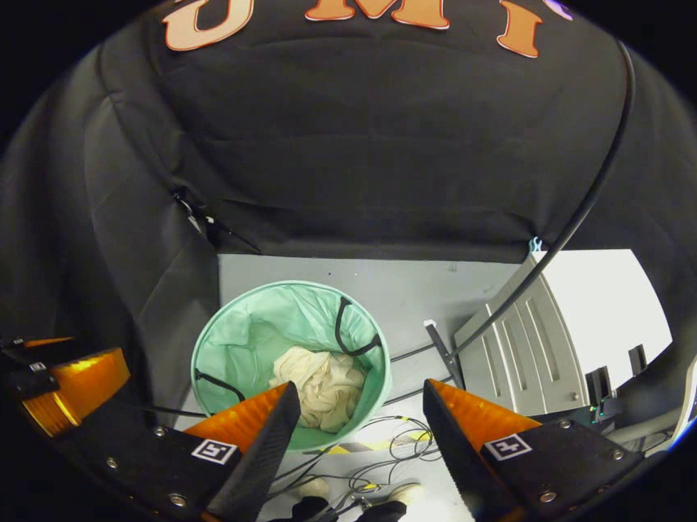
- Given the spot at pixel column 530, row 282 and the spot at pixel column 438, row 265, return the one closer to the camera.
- The spot at pixel column 530, row 282.
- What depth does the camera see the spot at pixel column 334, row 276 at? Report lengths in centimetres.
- Roughly 117.2 cm.
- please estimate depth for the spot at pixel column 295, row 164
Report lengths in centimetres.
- Somewhere near 73.0 cm.
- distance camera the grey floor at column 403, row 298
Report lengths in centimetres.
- Looks like 110.8 cm.
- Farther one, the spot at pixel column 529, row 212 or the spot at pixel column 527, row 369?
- The spot at pixel column 529, row 212 lies farther out.
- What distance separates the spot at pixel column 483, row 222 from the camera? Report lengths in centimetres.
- About 95.9 cm from the camera.
